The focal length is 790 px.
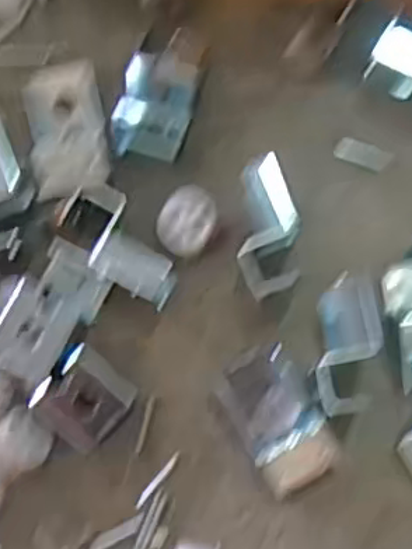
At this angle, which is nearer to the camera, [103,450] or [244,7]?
[103,450]

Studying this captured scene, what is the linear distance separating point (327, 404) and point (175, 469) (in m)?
0.112

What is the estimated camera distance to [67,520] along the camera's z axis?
19.90 inches

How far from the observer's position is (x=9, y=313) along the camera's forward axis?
0.501m

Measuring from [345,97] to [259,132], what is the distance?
0.209ft

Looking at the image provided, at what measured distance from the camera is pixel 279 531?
0.499 m

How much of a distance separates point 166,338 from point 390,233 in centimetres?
17.0

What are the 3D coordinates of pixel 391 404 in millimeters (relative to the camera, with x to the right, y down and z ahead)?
(121, 84, 509)

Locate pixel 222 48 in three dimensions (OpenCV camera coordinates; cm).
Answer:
(1.1, -15.6, 55.7)

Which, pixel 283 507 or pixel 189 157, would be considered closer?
pixel 283 507

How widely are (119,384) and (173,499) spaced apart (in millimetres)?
83

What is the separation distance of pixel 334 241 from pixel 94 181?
0.167 m

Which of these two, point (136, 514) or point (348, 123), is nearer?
point (136, 514)

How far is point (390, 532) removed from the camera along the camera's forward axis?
0.497 meters

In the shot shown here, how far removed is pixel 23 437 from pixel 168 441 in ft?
0.307

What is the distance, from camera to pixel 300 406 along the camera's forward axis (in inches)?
19.48

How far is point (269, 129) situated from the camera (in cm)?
56.3

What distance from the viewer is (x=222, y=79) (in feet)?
1.834

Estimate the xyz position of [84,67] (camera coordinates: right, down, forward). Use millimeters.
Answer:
(-82, -140, 545)

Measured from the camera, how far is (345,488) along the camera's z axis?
502 mm

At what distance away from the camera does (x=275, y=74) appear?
1.838 feet
